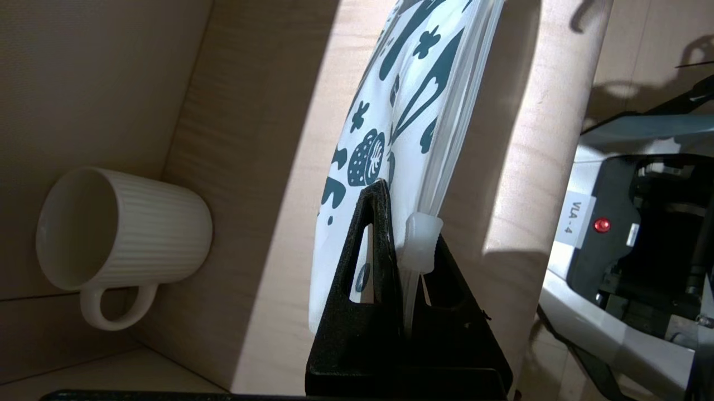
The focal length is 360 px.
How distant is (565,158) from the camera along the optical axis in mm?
250

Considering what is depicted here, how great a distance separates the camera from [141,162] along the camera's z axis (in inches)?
14.27

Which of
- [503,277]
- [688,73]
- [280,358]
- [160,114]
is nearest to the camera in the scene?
[503,277]

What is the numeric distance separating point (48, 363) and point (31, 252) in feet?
0.331

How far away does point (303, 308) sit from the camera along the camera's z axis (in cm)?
29.6

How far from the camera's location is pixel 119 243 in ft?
0.842

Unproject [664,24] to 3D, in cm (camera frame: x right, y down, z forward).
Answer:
(79.1, -46.7, 92.6)

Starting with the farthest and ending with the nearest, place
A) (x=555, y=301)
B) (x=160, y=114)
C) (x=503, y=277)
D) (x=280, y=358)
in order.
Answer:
(x=555, y=301)
(x=160, y=114)
(x=280, y=358)
(x=503, y=277)

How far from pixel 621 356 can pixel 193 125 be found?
31.31 inches

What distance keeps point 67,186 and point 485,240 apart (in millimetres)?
328

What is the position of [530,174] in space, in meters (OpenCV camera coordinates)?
(0.120, -0.022, 0.250)

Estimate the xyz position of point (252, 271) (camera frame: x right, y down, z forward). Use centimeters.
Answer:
(-9.1, 5.8, 31.8)

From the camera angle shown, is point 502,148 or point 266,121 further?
point 266,121

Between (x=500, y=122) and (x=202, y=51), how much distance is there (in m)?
0.306

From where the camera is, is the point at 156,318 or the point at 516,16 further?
the point at 156,318

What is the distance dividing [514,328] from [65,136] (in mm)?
380

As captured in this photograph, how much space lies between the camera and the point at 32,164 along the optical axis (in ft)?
0.947

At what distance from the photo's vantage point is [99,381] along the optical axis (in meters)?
0.302

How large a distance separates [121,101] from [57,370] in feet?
0.804

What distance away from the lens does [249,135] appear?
1.105 ft

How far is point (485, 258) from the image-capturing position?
0.826 ft

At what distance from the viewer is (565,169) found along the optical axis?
250mm

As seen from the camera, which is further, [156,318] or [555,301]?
[555,301]
